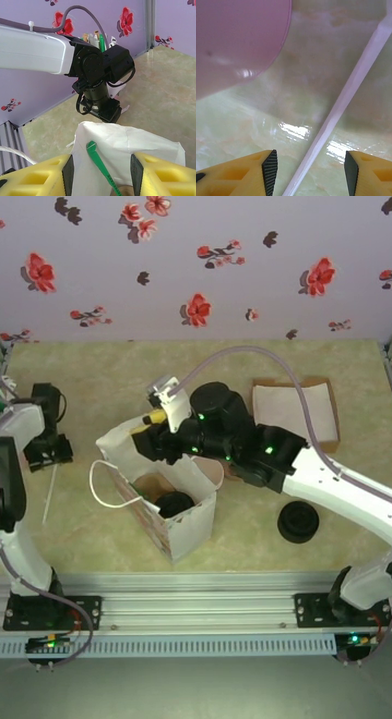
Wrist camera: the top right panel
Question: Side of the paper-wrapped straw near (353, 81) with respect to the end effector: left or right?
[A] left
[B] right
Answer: [B] right

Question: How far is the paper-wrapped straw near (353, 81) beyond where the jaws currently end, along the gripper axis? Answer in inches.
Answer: 0.8 in

